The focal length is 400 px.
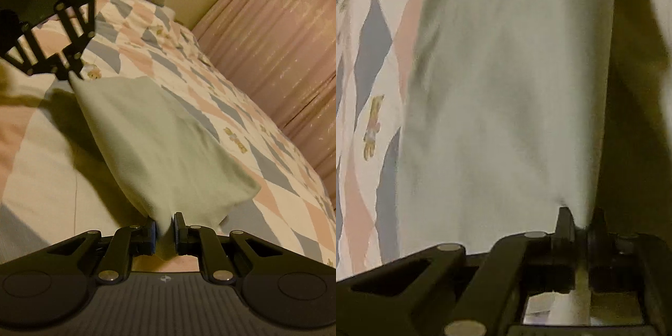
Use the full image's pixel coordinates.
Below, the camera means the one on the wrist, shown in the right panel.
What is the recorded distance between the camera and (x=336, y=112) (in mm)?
744

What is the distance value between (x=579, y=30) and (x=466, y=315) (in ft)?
0.417

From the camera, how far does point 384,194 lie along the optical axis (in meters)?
0.415

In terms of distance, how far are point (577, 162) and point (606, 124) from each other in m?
0.045

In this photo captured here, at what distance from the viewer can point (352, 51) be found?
0.613 metres

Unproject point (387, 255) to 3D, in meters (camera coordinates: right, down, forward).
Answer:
(-0.124, 0.093, 0.400)

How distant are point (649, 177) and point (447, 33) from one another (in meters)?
0.165

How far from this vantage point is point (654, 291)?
0.236ft

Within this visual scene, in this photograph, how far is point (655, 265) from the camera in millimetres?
83

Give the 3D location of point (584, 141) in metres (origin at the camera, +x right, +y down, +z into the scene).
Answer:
(0.030, -0.010, 0.146)

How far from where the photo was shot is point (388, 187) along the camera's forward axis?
0.410 m

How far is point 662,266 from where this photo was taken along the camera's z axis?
0.083 m

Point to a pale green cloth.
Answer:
(505, 58)

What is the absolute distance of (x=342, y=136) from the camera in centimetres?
61.7

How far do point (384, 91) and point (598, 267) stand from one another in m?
0.423
